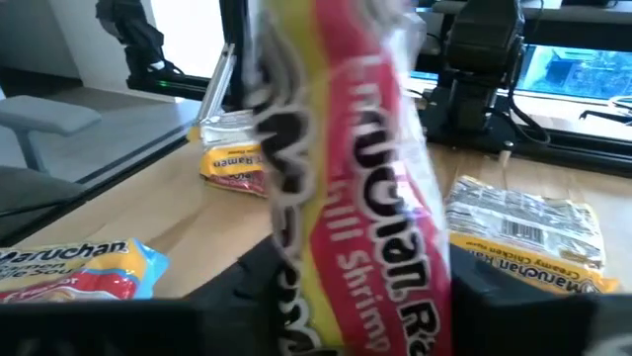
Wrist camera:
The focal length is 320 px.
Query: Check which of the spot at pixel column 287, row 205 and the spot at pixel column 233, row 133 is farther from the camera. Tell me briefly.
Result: the spot at pixel column 233, row 133
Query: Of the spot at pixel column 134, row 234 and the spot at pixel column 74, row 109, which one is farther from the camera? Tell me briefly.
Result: That's the spot at pixel column 74, row 109.
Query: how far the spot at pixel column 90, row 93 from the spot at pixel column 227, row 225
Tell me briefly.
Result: roughly 354.2 cm
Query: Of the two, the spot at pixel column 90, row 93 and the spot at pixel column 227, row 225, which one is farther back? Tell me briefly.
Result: It's the spot at pixel column 90, row 93.
